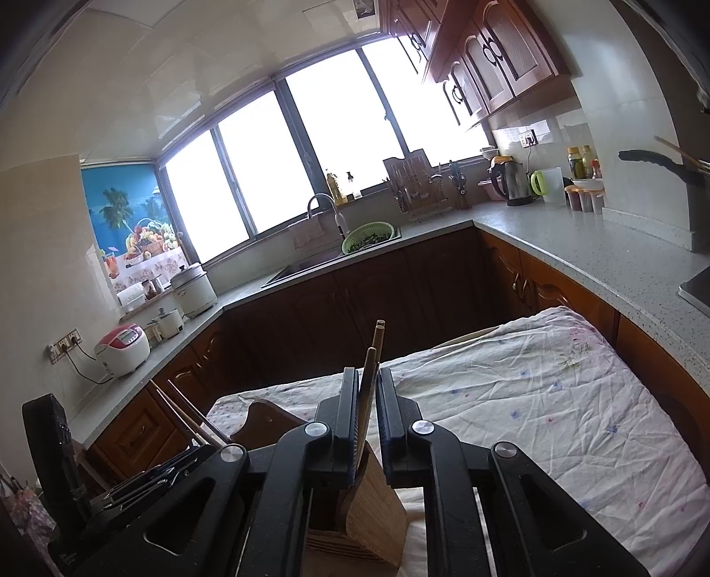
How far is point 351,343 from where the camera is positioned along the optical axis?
1.458 metres

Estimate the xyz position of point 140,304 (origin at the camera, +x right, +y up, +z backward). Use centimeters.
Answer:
(-145.4, 0.4, -137.8)

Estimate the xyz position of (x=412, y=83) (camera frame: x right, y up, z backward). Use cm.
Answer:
(37.1, 160.7, -147.5)

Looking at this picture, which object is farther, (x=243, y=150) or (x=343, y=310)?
(x=243, y=150)

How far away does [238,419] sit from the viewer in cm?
48.1

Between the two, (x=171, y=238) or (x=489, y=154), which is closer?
(x=489, y=154)

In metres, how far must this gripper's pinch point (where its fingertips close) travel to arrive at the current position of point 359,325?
1.282

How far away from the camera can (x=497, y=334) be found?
429 millimetres

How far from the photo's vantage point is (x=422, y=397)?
15.07 inches

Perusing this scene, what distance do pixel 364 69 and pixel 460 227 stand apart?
4.889 feet

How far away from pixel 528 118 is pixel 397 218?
3.399 feet

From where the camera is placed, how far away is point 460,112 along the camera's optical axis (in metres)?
1.271

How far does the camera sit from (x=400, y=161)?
1.463m

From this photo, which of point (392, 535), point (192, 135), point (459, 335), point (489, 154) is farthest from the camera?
point (192, 135)

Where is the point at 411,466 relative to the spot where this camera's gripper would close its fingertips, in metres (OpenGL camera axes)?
(0.012, -0.006, 0.067)

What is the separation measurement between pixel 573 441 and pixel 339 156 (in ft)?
6.608

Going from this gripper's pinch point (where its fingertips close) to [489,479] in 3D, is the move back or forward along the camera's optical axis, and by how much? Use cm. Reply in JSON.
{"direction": "back", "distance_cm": 7.5}

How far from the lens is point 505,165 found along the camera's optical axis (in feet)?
3.481

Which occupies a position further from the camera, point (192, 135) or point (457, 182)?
point (192, 135)

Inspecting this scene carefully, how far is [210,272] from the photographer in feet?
6.708

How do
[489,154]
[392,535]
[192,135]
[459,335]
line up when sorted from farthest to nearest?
[192,135], [489,154], [459,335], [392,535]

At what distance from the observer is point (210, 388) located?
46.92 inches

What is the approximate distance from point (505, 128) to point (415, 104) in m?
0.662

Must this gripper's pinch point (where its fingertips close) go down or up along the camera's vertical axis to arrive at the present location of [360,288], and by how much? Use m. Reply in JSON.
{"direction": "up", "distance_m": 0.115}

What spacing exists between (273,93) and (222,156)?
660mm

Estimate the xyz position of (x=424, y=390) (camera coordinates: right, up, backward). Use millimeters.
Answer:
(96, -129, -393)

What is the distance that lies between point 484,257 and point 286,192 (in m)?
1.512
